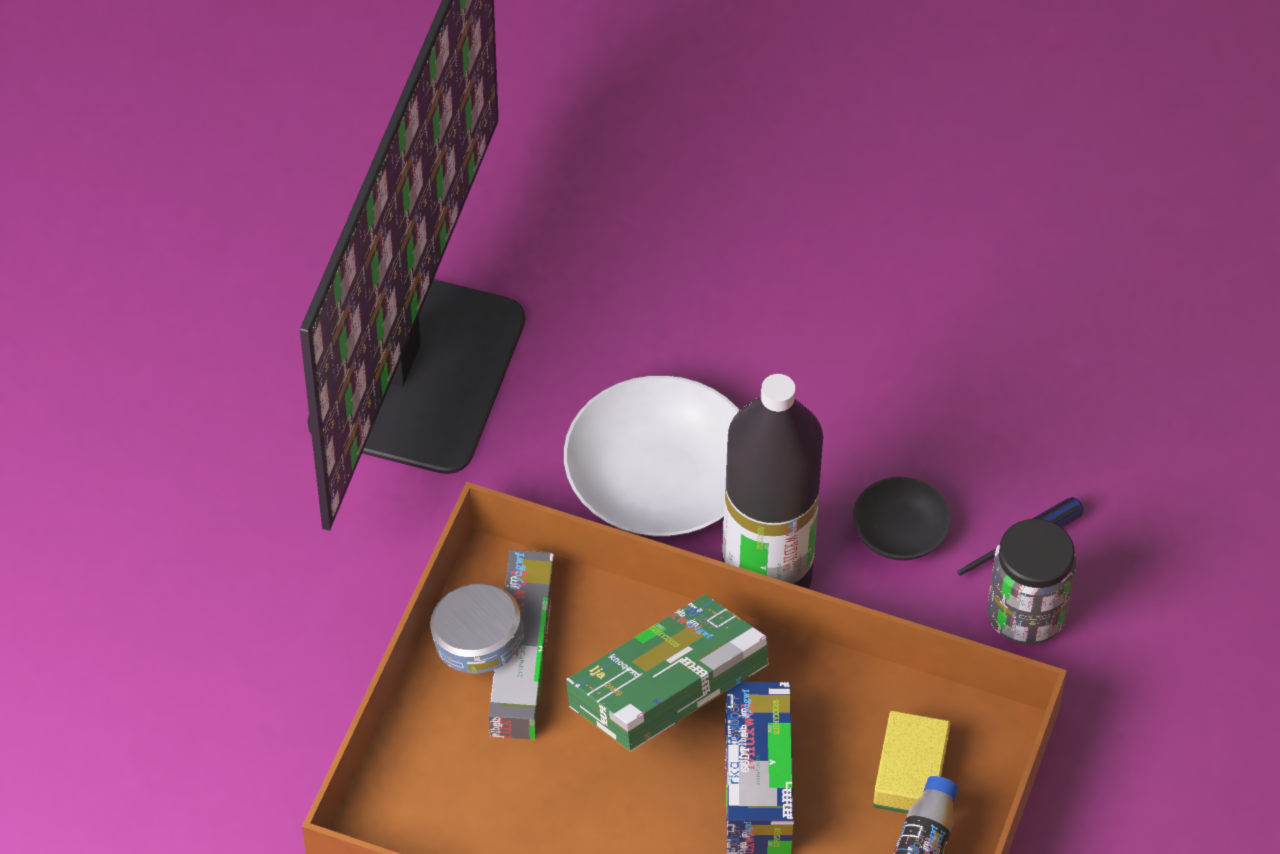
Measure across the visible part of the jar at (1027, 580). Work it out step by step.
Physical size ≈ 7.5 cm
Opposite edges: (992, 575), (1071, 587)
Size in pixels = √((1071 - 992)² + (587 - 575)²) = 80 px
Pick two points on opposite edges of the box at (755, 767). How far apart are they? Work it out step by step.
Physical size ≈ 5.9 cm
Opposite edges: (726, 768), (791, 767)
Size in pixels = √((791 - 726)² + (768 - 767)²) = 65 px
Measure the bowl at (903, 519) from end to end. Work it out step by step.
Physical size ≈ 9.3 cm
Opposite edges: (853, 519), (949, 519)
Size in pixels = 949 - 853 = 96 px
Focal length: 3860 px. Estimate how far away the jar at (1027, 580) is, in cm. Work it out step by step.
Depth = focal length · physical size / size in pixels = 3860 · 7.5 / 80 = 361.9 cm
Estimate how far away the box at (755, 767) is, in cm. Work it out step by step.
Depth = focal length · physical size / size in pixels = 3860 · 5.9 / 65 = 350.4 cm
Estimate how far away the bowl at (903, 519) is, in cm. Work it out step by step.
Depth = focal length · physical size / size in pixels = 3860 · 9.3 / 96 = 373.9 cm
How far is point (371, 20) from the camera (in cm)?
412.7
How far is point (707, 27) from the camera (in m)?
4.12
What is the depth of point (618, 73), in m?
4.09
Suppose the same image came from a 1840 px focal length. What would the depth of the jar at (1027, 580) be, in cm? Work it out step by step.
Depth = focal length · physical size / size in pixels = 1840 · 7.5 / 80 = 172.5 cm
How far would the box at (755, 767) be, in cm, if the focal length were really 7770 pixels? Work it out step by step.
Depth = focal length · physical size / size in pixels = 7770 · 5.9 / 65 = 705.3 cm
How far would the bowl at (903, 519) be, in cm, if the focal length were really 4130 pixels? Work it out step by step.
Depth = focal length · physical size / size in pixels = 4130 · 9.3 / 96 = 400.1 cm
